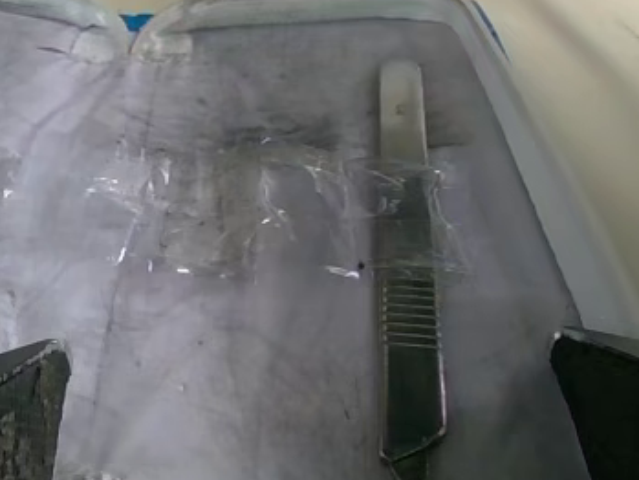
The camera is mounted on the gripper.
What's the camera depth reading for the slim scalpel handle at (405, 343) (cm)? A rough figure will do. Approximately 10 centimetres
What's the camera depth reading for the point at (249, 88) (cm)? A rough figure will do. Approximately 14 centimetres
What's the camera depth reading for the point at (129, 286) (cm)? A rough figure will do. Approximately 11 centimetres
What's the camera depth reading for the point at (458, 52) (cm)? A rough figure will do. Approximately 15 centimetres
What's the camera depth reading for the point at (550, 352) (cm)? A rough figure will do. Approximately 10 centimetres
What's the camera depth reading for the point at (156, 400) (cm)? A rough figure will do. Approximately 9 centimetres
